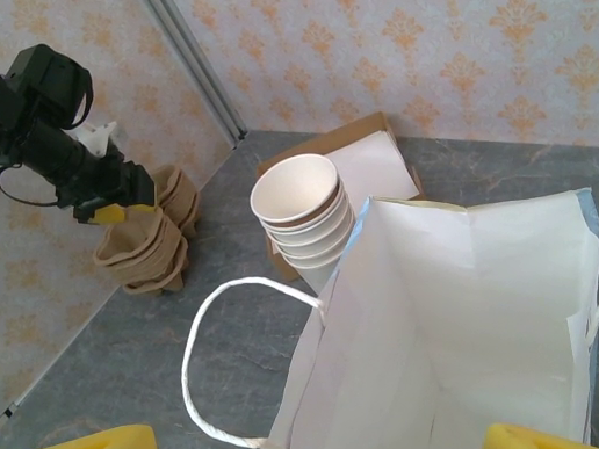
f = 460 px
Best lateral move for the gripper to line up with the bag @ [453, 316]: right.
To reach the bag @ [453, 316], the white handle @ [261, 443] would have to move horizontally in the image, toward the right.
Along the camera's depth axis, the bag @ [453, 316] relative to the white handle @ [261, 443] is farther.
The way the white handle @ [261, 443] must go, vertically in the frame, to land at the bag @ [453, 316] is up.
